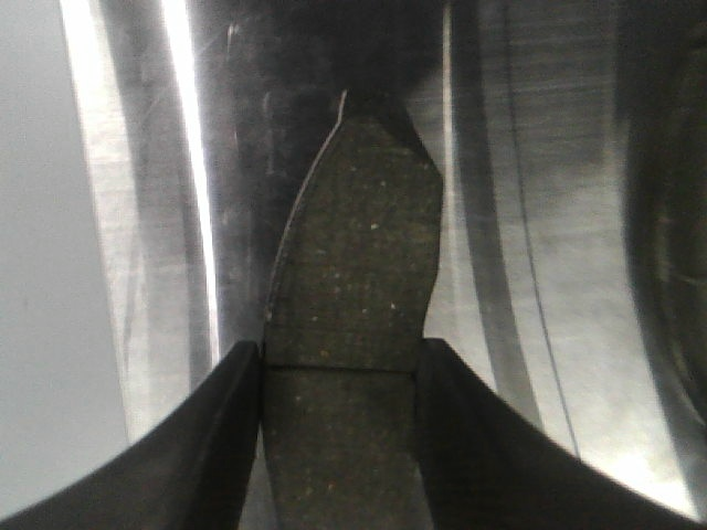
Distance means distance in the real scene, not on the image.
The estimated distance from pixel x=493, y=88 to pixel x=591, y=489 is 4.2in.
The depth of pixel x=249, y=311 is 5.6in.
From the lens, pixel x=493, y=88 is about 5.7in away.
In terms of distance to the camera, between pixel x=167, y=148 and pixel x=227, y=444 the larger belongs to pixel x=167, y=148.
Measured in 3D, the distance from pixel x=249, y=311 to pixel x=227, y=444 is 2.4in.
Between pixel x=235, y=142 and pixel x=591, y=489, the one more in the foreground is pixel x=591, y=489.
